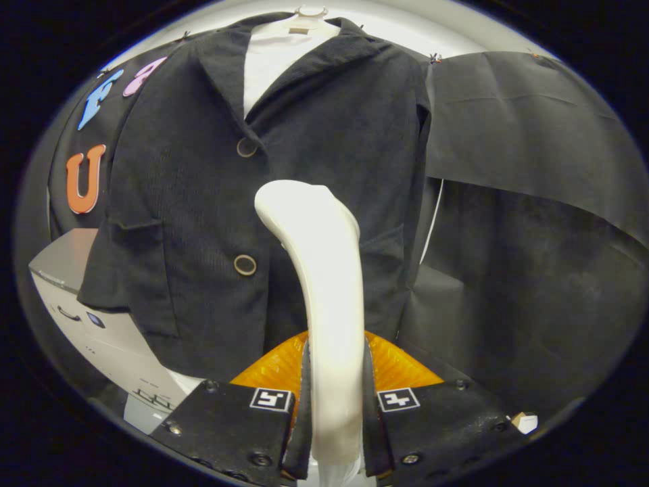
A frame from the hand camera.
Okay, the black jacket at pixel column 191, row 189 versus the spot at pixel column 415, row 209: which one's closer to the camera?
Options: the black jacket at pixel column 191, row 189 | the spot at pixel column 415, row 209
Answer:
the black jacket at pixel column 191, row 189
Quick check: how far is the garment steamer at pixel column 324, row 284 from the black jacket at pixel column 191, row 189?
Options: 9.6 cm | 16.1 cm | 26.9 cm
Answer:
16.1 cm
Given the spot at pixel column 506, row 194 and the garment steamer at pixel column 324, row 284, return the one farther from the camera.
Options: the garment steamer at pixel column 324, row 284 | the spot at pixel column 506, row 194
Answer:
the spot at pixel column 506, row 194
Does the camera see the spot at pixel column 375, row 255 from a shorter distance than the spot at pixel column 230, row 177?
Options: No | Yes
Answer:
No
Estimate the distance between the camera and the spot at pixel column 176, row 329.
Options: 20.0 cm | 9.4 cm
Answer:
20.0 cm
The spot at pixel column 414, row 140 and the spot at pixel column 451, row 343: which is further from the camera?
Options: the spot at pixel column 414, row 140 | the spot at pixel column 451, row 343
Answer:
the spot at pixel column 451, row 343
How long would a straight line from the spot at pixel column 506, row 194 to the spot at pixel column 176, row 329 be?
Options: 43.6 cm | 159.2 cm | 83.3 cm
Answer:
83.3 cm
